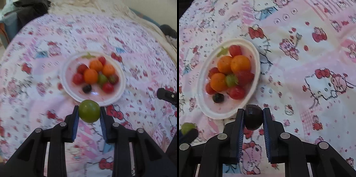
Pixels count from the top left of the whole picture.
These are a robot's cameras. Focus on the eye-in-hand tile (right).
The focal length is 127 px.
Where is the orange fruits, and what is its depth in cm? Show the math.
Pixel: (240, 63)
Endpoints: (230, 65), (250, 61)
Apparent span = √((250 − 230)² + (65 − 61)²) = 20 px
True span ≈ 4.3 cm
Distance from the camera = focal length × true span ÷ apparent span = 127 × 4.3 ÷ 20 = 27.3 cm
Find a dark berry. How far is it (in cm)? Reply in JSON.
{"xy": [218, 98], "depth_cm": 28.1}
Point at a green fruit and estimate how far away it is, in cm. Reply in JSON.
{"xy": [188, 127], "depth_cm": 19.9}
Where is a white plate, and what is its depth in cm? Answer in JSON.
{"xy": [215, 112], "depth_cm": 27.4}
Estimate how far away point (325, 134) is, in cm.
13.7
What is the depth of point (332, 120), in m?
0.138
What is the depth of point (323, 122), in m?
0.144
